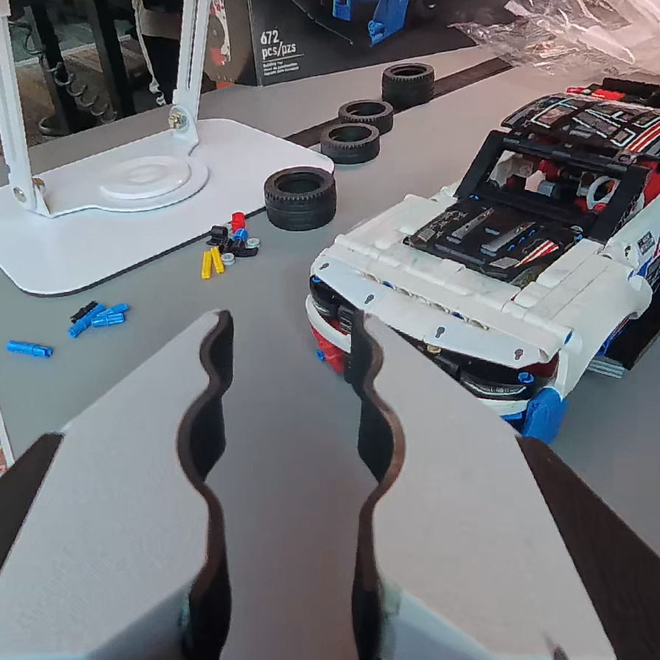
Would you say pixel <236, 284> lies more than 43 cm from where the camera is? Yes or no? No.
How much distance separates the camera from pixel <633, 421>? Roughly is fine. Roughly 24 cm.
Next, the distance between pixel <122, 474> and pixel <495, 272>. Roughly is fine. Roughly 18 cm.
